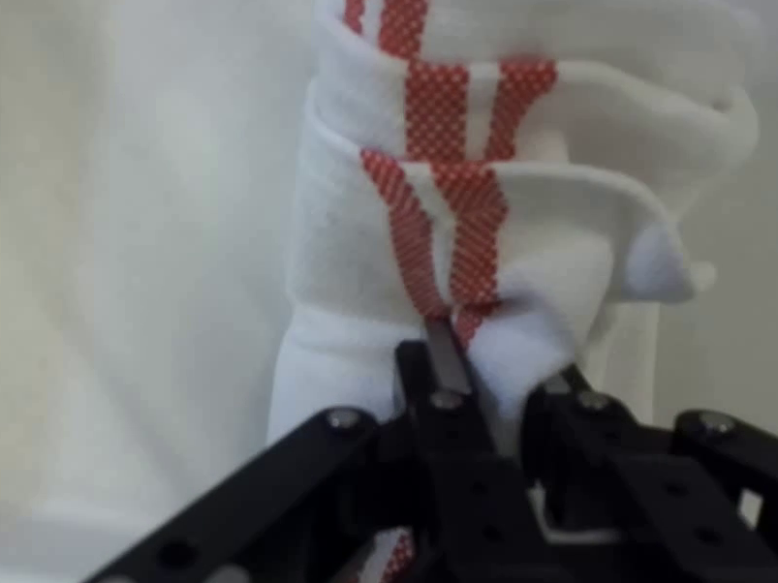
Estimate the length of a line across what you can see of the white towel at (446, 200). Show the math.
True size ≈ 7.7 cm
Opposite edges: (297, 184), (678, 227)
Size in pixels = √((678 − 297)² + (227 − 184)²) = 383 px
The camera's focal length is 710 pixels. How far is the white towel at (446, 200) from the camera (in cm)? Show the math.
Distance from the camera = focal length × true size ÷ size in pixels = 710 × 7.7 ÷ 383 = 14.3 cm
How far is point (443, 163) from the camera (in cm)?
13.4
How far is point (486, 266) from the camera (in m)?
0.141
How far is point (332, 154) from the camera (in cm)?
14.0
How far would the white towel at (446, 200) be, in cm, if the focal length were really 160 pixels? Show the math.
Distance from the camera = focal length × true size ÷ size in pixels = 160 × 7.7 ÷ 383 = 3.2 cm
